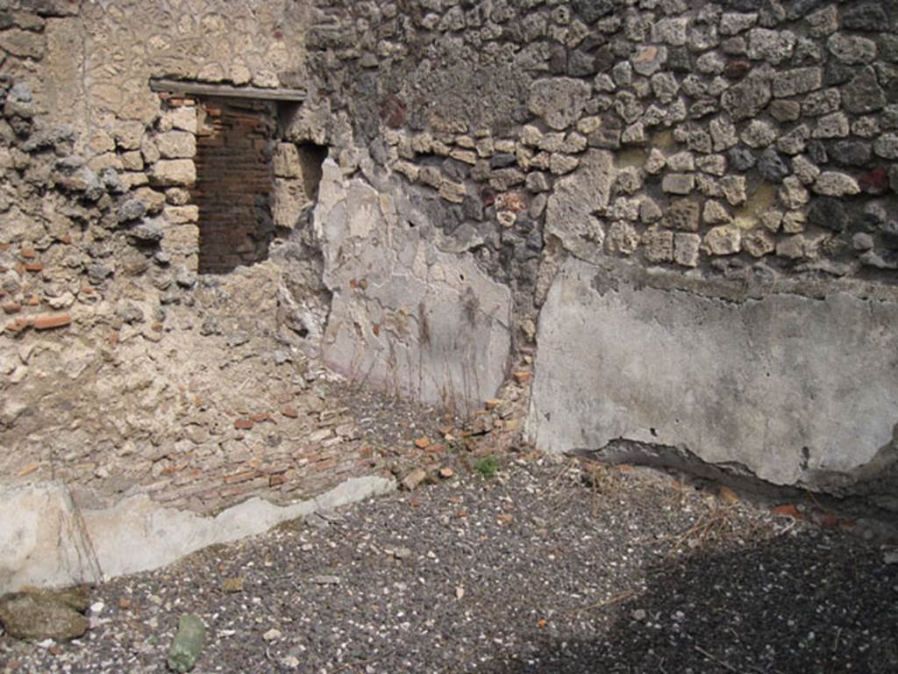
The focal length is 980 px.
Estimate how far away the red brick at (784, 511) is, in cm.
405.1
